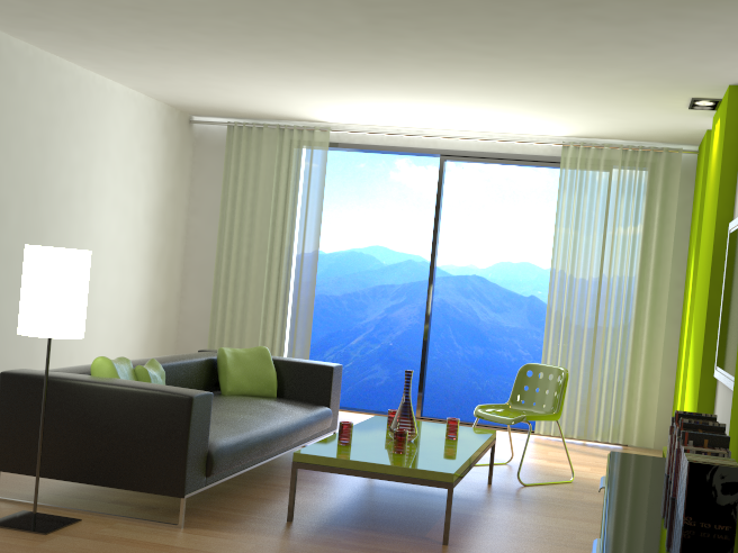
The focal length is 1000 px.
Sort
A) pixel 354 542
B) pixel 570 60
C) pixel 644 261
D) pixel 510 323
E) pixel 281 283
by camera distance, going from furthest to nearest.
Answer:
pixel 510 323
pixel 281 283
pixel 644 261
pixel 570 60
pixel 354 542

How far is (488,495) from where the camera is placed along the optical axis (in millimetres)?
5988

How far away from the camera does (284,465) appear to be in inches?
250

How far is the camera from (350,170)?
50.0 ft

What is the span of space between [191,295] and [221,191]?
3.39 ft

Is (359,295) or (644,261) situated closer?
(644,261)

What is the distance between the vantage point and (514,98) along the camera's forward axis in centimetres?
720

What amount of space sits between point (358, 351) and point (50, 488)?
10178 mm

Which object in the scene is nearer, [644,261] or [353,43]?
[353,43]

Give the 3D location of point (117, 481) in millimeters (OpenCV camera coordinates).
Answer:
(-1178, 963, 4694)

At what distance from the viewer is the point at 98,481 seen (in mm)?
4717

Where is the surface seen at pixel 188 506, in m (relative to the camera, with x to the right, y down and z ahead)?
(-0.91, 1.17, 5.06)

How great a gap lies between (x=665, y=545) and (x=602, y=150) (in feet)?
20.7

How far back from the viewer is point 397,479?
15.7 feet

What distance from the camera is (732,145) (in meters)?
6.09

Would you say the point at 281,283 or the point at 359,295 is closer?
the point at 281,283

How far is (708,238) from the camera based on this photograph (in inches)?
257

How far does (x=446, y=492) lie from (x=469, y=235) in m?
9.51

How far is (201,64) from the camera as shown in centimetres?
711

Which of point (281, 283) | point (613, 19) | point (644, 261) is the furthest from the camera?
point (281, 283)

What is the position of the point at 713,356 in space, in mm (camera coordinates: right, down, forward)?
(2130, 496, 6084)

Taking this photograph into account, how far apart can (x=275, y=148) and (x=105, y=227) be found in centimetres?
187

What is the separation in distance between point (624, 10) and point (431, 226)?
10.5 metres
